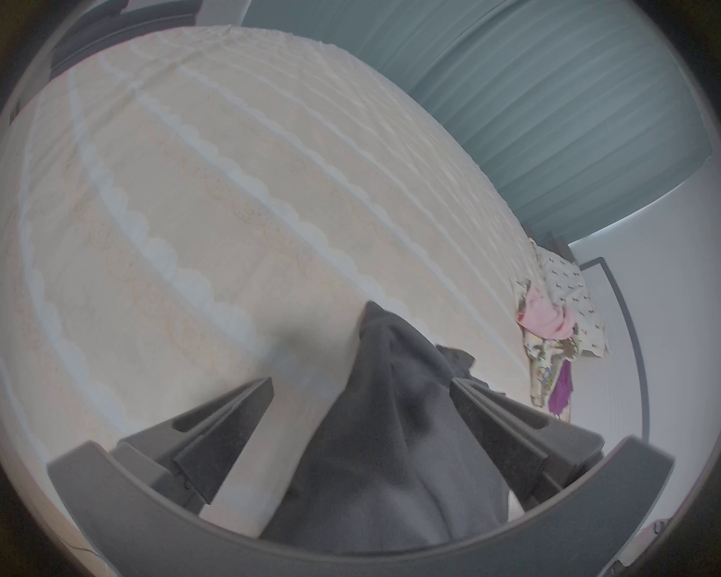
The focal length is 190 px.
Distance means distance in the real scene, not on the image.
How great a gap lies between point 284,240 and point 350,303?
0.201 ft

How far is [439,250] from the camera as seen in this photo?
225 mm

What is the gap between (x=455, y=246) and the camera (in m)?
0.26

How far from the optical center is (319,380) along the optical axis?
0.10m

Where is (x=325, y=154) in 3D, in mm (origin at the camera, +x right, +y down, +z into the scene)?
(-35, -137, 173)

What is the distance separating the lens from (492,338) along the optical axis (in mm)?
239

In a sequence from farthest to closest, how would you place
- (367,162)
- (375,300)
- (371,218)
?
1. (367,162)
2. (371,218)
3. (375,300)

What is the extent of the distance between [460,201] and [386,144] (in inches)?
7.52

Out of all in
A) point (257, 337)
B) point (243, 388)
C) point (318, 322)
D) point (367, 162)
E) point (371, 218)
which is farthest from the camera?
point (367, 162)

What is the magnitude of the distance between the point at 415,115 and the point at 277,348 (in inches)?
30.88

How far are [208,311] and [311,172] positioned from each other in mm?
139

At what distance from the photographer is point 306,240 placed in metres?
0.13

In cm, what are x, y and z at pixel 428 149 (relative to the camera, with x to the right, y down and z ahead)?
(16.0, -32.6, 38.0)

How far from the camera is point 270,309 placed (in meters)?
0.10

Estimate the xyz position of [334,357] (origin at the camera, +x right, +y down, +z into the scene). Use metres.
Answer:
(-0.016, 0.042, 0.115)

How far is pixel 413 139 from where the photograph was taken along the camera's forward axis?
13.60 inches

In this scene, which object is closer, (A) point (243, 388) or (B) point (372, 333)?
(A) point (243, 388)

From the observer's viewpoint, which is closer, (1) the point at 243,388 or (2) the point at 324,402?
(1) the point at 243,388

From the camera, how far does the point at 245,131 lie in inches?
5.07

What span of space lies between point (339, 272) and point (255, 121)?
0.17 metres

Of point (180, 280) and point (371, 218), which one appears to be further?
point (371, 218)

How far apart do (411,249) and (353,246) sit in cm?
7.1

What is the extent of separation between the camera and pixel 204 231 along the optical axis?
0.307 ft
